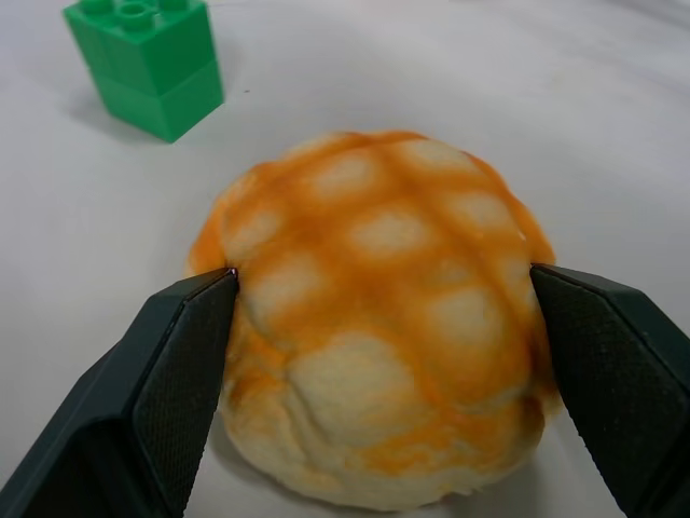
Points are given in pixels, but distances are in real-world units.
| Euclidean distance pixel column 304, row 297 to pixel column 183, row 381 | 2.5 cm |
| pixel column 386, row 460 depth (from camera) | 7.4 cm |
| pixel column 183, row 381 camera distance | 7.1 cm |
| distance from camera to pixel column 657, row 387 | 6.1 cm |
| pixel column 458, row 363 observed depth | 7.3 cm |
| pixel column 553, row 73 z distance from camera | 19.0 cm |
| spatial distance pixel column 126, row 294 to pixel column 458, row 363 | 9.0 cm |
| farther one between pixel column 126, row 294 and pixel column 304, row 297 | pixel column 126, row 294 |
